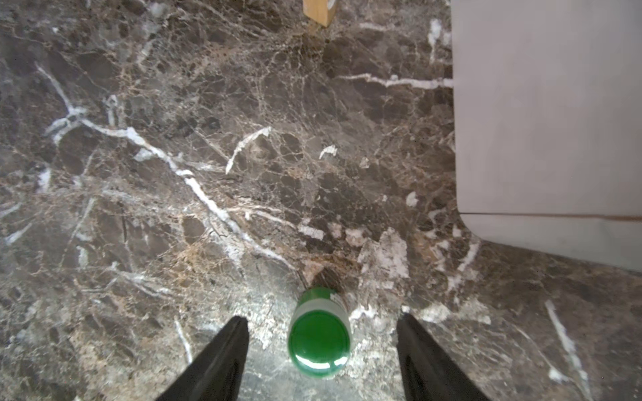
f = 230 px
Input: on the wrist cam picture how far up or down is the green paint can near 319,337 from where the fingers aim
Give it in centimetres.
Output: down by 1.9 centimeters
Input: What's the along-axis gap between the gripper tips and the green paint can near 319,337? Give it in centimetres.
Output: 0.9 centimeters
